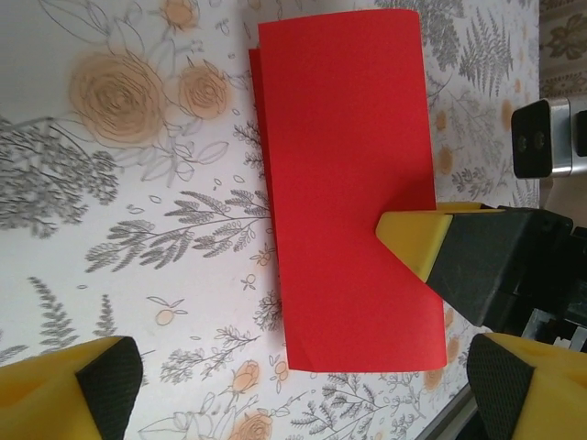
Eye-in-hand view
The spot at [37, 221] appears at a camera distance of 6 inches.
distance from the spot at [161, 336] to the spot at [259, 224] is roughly 3 inches
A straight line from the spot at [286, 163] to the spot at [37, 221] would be 5 inches long.
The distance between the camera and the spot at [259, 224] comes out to 8 inches.
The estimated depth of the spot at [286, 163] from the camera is 8 inches.
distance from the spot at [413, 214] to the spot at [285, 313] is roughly 4 inches
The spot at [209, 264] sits 8 inches from the camera.
